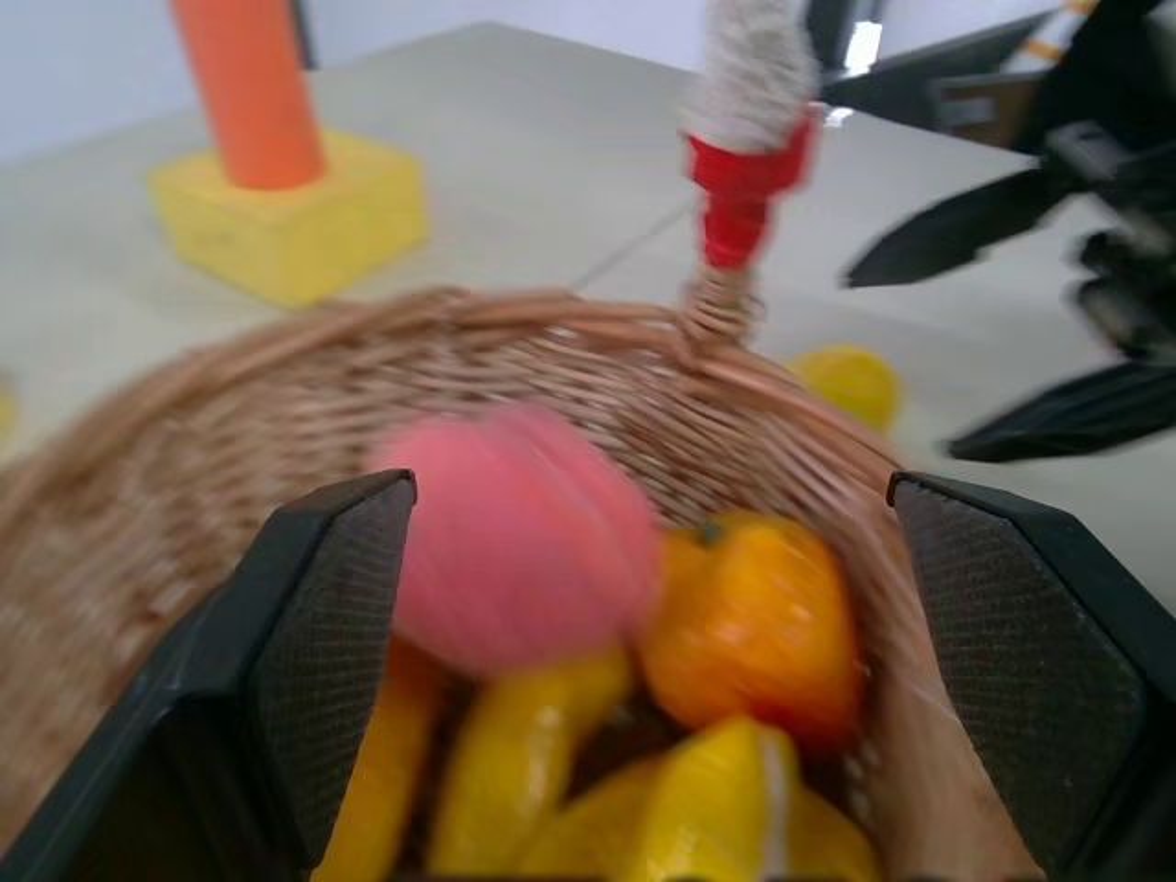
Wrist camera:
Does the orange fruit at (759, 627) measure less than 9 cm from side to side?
yes
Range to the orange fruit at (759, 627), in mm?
160 mm
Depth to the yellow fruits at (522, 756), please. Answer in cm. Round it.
16 cm
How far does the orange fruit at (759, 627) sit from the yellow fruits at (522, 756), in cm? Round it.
6 cm
